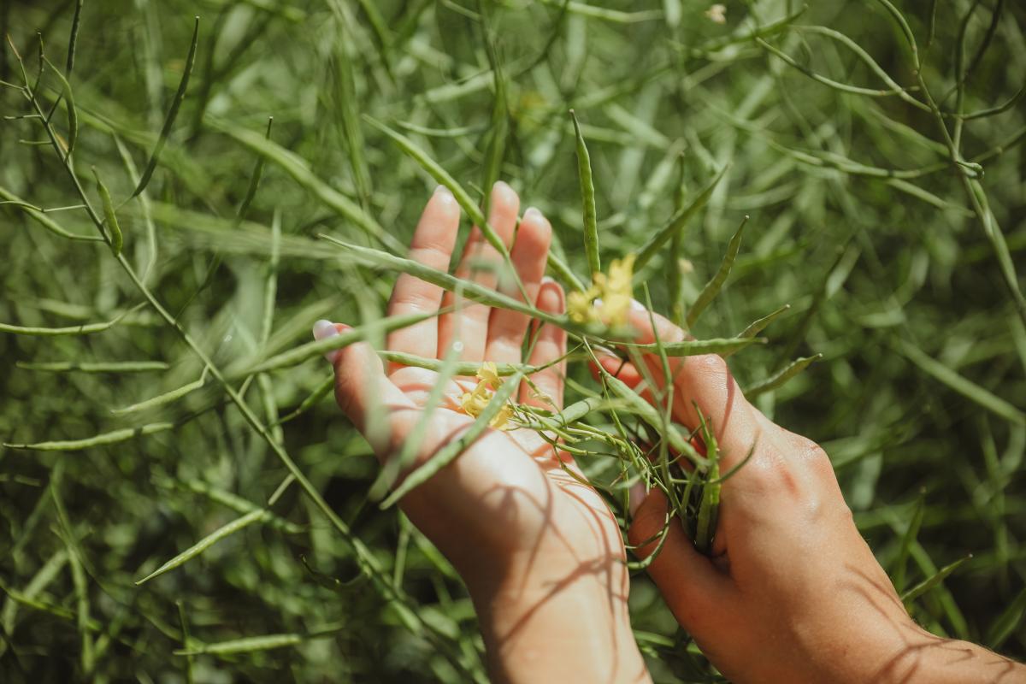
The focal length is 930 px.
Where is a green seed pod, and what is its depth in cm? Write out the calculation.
Location: (109, 215)
Edge pixels: (94, 166), (119, 253)
Apparent size = sqrt((119 - 94)^2 + (253 - 166)^2) = 91 px
True size: about 3.8 cm
Distance from the camera = focal length * true size / apparent size = 930 * 3.8 / 91 = 38.8 cm
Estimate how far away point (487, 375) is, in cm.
41.3
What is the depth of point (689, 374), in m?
0.441
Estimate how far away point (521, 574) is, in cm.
42.0
